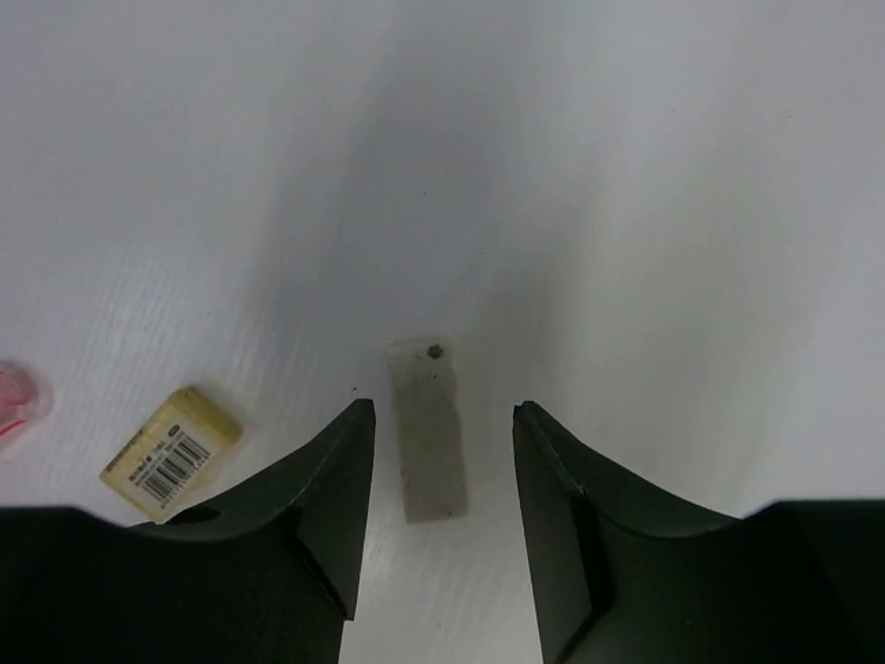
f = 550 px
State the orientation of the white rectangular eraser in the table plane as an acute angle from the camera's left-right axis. Approx. 84°
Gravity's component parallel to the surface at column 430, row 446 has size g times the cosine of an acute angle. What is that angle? Approx. 88°
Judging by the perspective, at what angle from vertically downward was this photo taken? Approx. 6°
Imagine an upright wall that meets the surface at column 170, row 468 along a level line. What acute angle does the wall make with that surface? Approx. 88°
